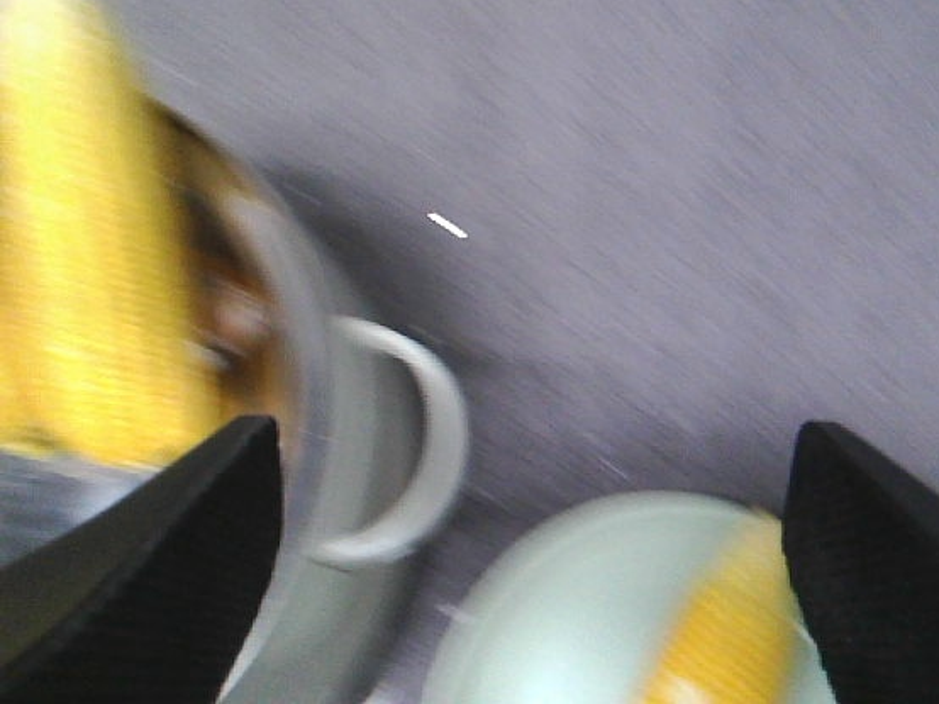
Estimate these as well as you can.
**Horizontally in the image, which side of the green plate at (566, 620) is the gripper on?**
Left.

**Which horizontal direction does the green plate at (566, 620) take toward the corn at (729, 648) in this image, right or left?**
Right.

